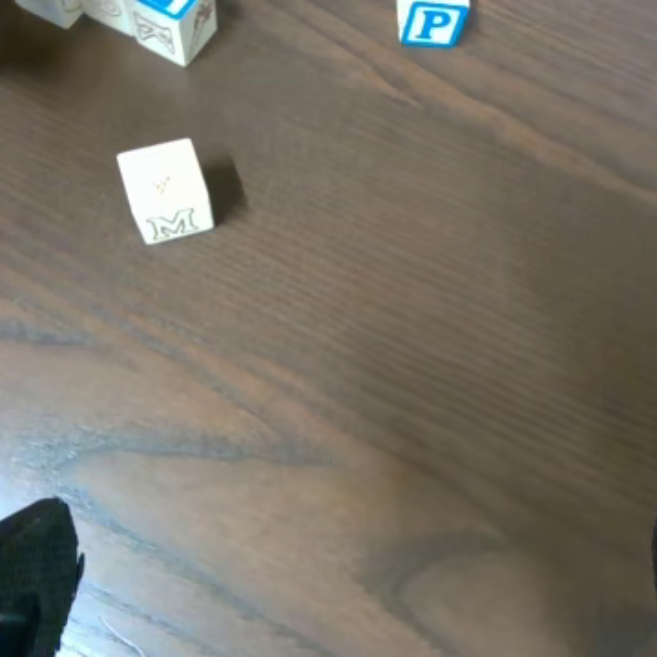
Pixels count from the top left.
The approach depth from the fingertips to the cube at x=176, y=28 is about 224 millimetres.
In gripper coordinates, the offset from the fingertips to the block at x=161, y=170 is 80 millimetres left, 29 millimetres up and 171 millimetres forward.
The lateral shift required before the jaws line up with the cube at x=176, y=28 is 82 millimetres left.
